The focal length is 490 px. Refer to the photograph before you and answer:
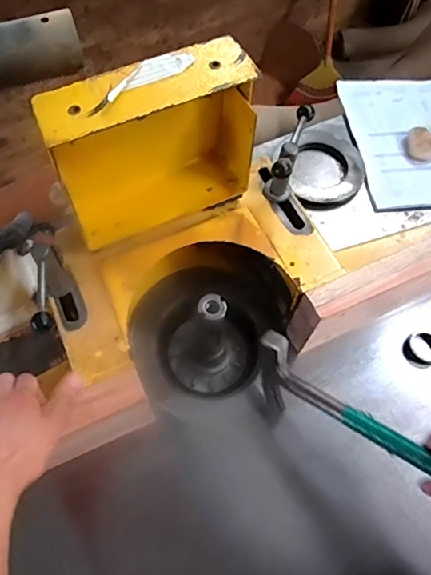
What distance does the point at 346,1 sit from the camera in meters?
2.283

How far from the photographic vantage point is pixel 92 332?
22.69 inches

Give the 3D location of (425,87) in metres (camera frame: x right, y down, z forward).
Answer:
(0.409, -0.391, 0.943)

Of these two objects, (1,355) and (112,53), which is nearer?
(1,355)

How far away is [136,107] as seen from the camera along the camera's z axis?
0.441 metres

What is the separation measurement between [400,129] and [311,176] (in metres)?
0.208

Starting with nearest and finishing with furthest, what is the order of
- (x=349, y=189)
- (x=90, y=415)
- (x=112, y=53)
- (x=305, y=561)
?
(x=90, y=415) < (x=305, y=561) < (x=349, y=189) < (x=112, y=53)

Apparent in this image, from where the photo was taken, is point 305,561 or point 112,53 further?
point 112,53

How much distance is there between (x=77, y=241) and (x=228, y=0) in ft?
5.298

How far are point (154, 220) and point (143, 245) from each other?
1.39 inches

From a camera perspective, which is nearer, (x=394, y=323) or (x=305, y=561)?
(x=305, y=561)

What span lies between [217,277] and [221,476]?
260 mm

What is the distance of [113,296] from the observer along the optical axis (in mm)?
590

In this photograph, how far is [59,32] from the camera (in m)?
0.422

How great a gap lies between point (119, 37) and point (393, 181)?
4.297 feet

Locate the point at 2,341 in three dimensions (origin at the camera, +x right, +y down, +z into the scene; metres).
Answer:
(-0.310, 0.078, 0.705)

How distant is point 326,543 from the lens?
614 mm

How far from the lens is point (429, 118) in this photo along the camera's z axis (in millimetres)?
934

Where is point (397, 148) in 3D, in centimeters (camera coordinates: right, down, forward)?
(32.8, -25.4, 88.8)

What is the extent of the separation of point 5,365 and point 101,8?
1391 millimetres

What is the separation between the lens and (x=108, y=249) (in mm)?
607

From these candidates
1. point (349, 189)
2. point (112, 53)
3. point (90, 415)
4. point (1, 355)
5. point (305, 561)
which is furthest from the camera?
point (112, 53)

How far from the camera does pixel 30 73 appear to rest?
0.431 metres
